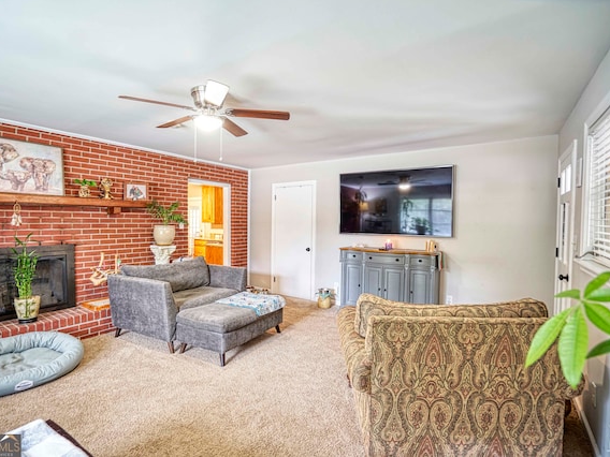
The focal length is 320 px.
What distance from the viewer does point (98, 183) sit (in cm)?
382

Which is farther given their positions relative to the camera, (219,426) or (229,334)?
(229,334)

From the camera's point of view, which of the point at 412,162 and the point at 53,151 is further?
the point at 412,162

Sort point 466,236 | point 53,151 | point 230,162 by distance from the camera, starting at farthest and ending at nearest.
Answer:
1. point 230,162
2. point 466,236
3. point 53,151

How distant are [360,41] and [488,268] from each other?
10.8 feet

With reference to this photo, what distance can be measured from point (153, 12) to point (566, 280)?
3645 millimetres

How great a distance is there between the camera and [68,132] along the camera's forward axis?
138 inches

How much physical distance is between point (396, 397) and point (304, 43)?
191 cm

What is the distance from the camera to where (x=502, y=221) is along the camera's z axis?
3.89 m

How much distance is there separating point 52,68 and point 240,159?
2.98m

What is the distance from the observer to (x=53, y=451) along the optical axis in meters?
1.25

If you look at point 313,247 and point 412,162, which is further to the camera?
point 313,247

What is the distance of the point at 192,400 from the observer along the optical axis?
229 cm

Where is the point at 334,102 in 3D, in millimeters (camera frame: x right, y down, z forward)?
(239, -1036, 2637)

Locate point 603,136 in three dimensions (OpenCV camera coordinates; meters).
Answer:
(1.90, -0.59, 2.10)

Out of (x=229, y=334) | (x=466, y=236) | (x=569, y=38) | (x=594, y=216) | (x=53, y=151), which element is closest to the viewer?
(x=569, y=38)

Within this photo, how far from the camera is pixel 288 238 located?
18.1 feet

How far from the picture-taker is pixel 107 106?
8.90 ft

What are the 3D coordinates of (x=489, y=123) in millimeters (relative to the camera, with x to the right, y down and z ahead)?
(1803, -1027, 3195)

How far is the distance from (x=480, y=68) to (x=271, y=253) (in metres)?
4.30

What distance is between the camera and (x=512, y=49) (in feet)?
6.09

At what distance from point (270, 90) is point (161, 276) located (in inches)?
95.6

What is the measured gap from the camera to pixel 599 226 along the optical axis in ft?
6.62
